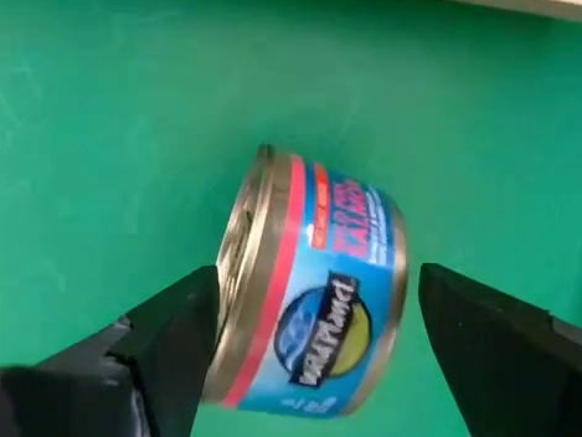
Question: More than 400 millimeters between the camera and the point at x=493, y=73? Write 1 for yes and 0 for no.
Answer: 0

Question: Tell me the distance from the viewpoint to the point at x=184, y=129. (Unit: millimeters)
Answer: 168 millimeters

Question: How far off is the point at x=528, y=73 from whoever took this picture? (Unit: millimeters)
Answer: 174 millimeters

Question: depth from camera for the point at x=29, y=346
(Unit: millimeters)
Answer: 178 millimeters

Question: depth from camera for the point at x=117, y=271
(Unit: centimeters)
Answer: 17.6 centimeters

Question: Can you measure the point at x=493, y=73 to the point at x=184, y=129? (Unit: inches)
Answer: 5.2 inches

